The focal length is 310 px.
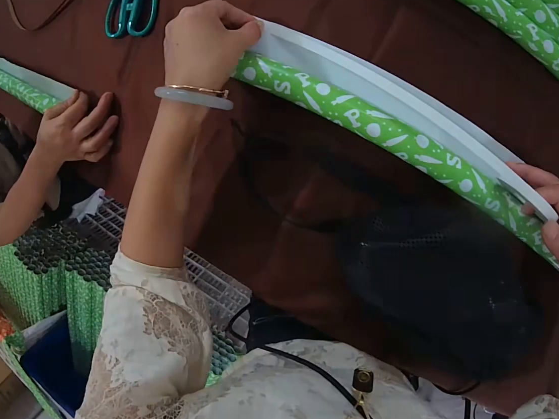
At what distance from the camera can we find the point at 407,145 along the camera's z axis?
0.793ft

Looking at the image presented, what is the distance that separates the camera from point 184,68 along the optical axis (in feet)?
0.694

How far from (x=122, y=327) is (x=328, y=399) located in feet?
0.605

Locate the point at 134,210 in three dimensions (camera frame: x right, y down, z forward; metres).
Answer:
(-0.134, -0.001, 0.264)

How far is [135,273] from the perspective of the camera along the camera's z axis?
0.266 meters

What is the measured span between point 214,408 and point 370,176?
0.243 meters

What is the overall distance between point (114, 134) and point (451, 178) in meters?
0.394

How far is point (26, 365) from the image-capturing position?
77.0 centimetres

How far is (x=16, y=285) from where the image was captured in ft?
2.838

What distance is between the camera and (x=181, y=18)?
0.200m

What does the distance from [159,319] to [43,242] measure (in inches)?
38.55

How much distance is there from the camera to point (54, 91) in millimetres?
355

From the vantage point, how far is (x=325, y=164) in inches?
11.65

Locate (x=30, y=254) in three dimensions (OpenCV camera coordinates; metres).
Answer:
(-0.874, 0.144, 0.811)

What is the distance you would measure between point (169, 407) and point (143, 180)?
191 mm

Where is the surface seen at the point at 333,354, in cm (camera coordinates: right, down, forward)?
(6.6, 17.5, 33.9)

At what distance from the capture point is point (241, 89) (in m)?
0.295

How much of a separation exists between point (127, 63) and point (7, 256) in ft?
3.441
